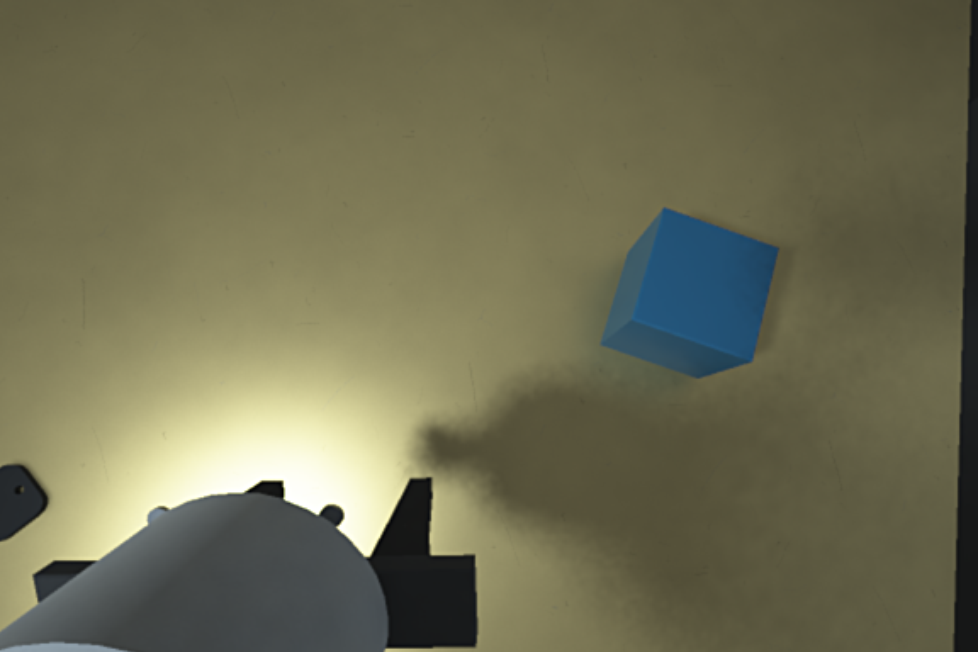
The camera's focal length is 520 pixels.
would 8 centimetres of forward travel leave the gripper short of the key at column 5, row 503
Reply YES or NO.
NO.

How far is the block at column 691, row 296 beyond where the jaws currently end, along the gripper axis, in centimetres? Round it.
7 centimetres.

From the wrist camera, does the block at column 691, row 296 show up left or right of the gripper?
Right.

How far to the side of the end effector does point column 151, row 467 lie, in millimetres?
Left by 117 millimetres.

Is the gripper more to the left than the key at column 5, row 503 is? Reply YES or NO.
NO.

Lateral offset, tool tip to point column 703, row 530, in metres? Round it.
Right by 0.15 metres.

